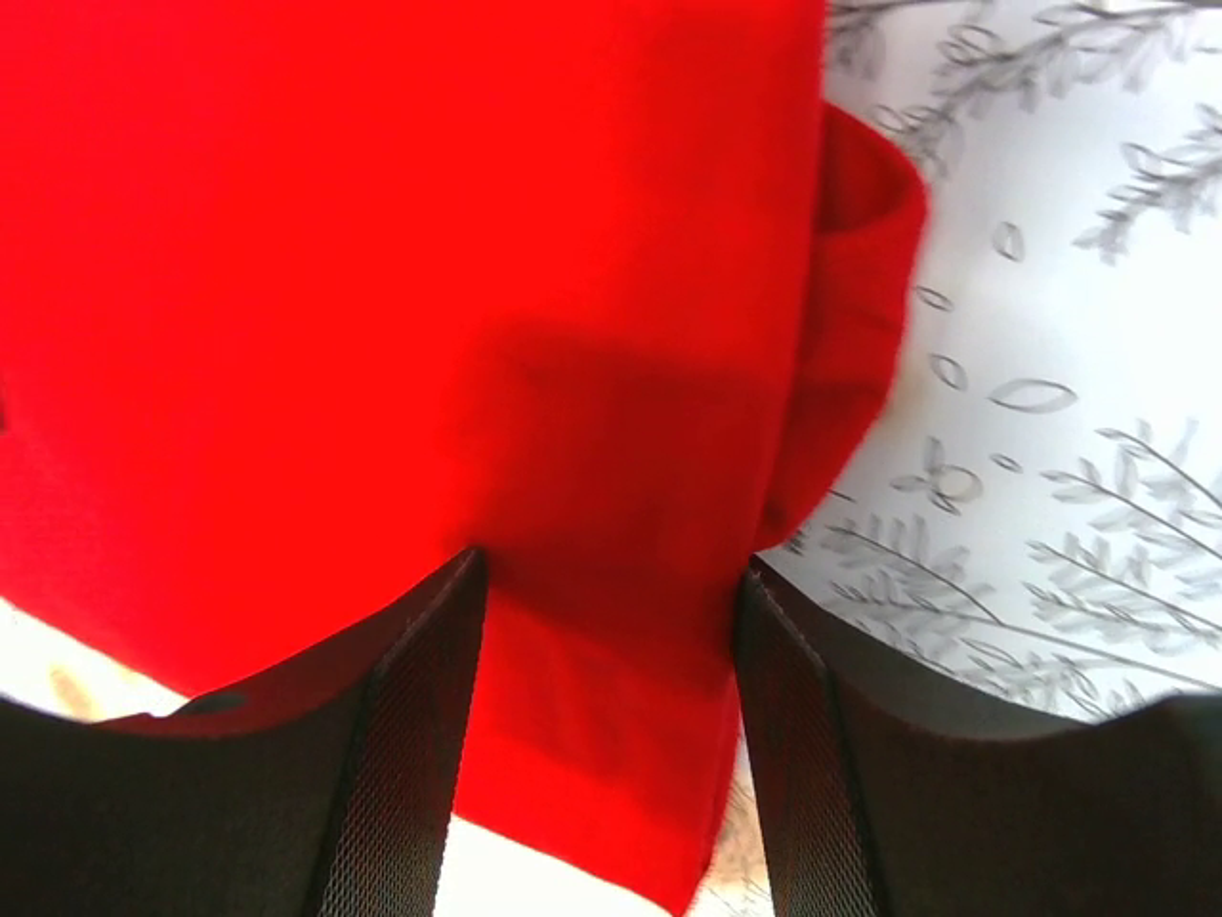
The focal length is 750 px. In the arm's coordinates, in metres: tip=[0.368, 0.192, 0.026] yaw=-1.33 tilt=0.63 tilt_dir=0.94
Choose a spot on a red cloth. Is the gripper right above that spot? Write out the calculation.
Red cloth: pixel (379, 285)
Going straight down, the gripper lands at: (604, 563)
Gap right in the picture ≈ -0.045 m
Gap up in the picture ≈ 0.051 m
Picture right, in the arm's axes = (cos(yaw), sin(yaw)) = (cos(-1.33), sin(-1.33)) = (0.238, -0.971)
Picture up, in the arm's axes = (-sin(yaw), cos(yaw)) = (0.971, 0.238)
Move = gap right × picture right + gap up × picture up = -0.045 × (0.238, -0.971) + 0.051 × (0.971, 0.238) = (0.039, 0.056) m
Goal = tip + move = (0.368, 0.192) + (0.039, 0.056) = (0.407, 0.248) m
Distance to move = √(0.039² + 0.056²) = 0.068 m
Lined up (within 0.02 m)? 0.068 ≥ 0.02, so no
